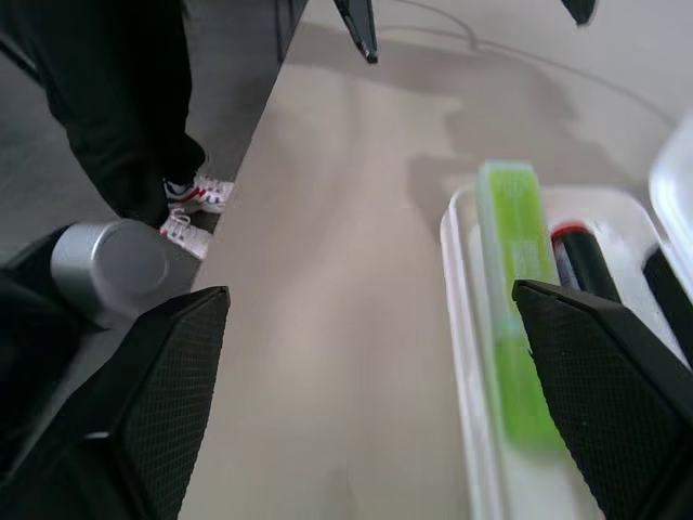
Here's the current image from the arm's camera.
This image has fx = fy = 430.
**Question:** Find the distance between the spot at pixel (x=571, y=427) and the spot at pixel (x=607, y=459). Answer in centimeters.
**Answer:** 1.0 cm.

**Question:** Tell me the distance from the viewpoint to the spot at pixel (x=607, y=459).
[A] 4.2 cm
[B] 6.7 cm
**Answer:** B

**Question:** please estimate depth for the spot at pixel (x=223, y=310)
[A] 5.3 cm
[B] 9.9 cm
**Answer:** B

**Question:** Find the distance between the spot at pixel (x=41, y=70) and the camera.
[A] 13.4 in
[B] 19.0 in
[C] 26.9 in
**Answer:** C

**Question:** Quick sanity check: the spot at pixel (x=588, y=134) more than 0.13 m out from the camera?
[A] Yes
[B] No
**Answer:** A

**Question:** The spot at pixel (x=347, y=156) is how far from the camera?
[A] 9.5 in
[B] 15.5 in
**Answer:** A

